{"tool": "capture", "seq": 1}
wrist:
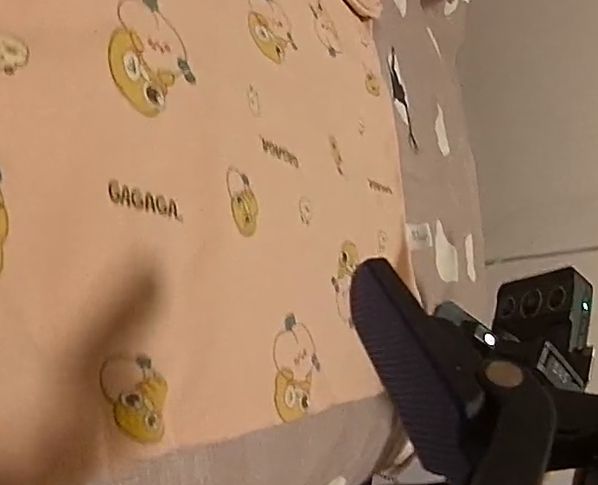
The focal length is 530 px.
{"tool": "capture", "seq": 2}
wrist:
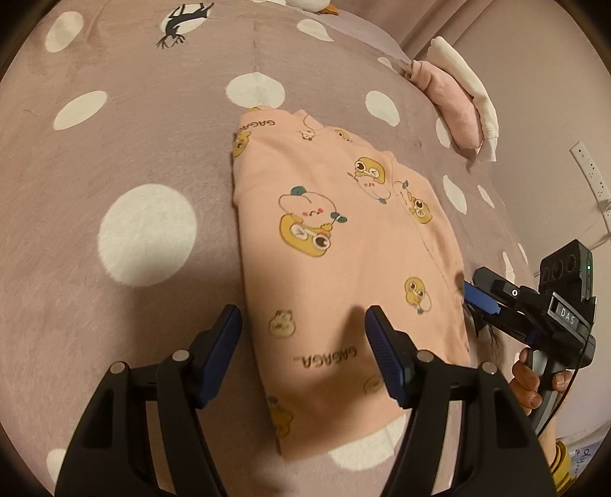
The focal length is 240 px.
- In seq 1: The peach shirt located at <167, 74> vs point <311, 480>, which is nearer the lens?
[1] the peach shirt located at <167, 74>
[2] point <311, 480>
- 1
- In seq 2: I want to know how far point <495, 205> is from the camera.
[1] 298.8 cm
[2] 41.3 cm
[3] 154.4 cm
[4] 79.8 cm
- 2
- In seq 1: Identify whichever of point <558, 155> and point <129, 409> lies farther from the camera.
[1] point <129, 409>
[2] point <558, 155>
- 2
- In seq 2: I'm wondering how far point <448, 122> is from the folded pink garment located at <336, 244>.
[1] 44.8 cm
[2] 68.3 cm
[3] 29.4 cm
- 1
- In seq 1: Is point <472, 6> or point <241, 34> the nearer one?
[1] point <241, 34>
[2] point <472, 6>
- 1
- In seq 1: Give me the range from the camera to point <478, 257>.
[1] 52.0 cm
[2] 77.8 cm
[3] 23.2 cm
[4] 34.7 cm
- 2
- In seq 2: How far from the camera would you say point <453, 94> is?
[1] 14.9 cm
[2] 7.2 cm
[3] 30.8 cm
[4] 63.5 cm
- 3
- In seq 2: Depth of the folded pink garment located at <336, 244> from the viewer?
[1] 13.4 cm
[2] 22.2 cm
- 1
